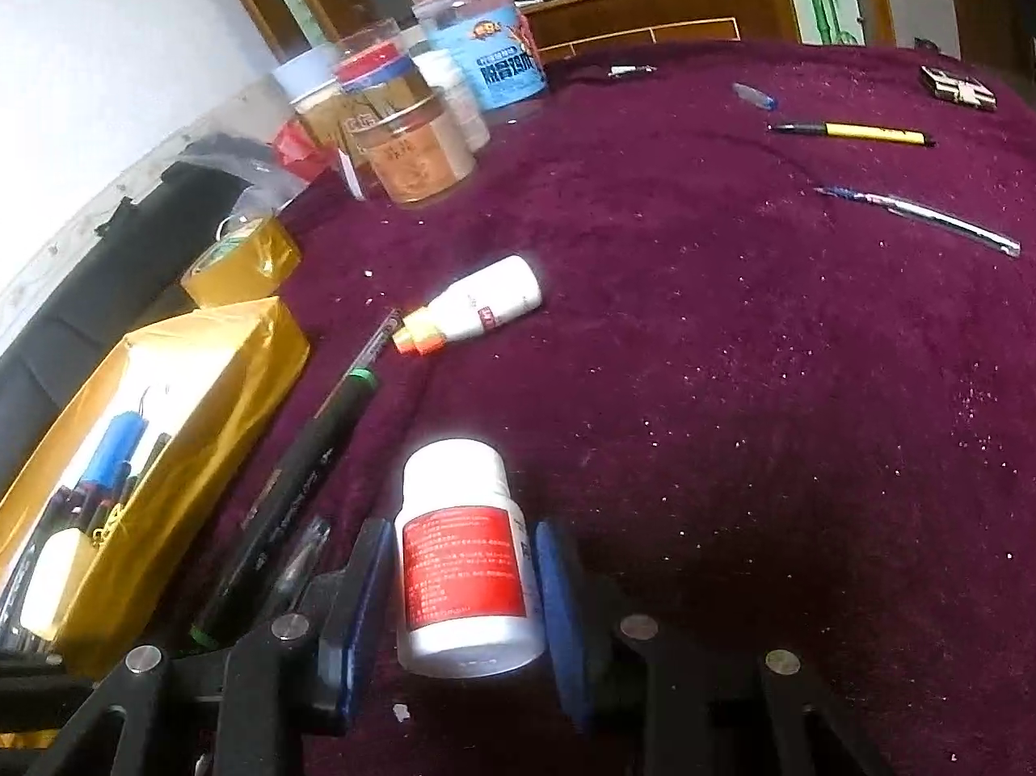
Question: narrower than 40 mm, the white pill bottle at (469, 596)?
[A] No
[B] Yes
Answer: B

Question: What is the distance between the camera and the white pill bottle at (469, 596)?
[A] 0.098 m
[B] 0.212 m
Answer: A

